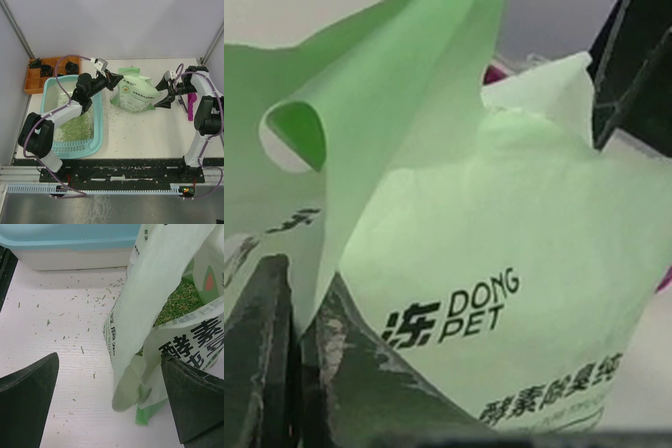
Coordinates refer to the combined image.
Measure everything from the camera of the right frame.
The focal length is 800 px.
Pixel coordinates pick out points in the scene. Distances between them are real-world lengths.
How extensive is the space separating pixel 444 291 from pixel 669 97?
0.18 m

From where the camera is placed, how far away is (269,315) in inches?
4.30

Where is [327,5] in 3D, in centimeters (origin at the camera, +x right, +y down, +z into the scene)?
(-10.4, -18.9, 67.5)

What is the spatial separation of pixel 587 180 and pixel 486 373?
59mm

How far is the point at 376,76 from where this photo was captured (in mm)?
138

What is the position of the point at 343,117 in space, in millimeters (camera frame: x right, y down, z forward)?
(-17, -17, 129)

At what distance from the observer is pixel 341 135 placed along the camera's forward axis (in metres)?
0.13

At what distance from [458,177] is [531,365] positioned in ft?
0.20

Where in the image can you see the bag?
[257, 142]

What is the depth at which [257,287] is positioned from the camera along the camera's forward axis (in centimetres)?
12.3

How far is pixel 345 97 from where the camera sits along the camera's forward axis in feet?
0.43

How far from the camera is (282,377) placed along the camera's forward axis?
0.302 ft

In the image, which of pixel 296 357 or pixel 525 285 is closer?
pixel 296 357

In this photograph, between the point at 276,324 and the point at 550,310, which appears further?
the point at 550,310

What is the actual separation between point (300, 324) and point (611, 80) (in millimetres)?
213

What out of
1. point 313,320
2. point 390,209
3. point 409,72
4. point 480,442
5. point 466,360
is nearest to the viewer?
point 480,442

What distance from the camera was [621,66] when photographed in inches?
11.63

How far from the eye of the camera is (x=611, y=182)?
23.1cm
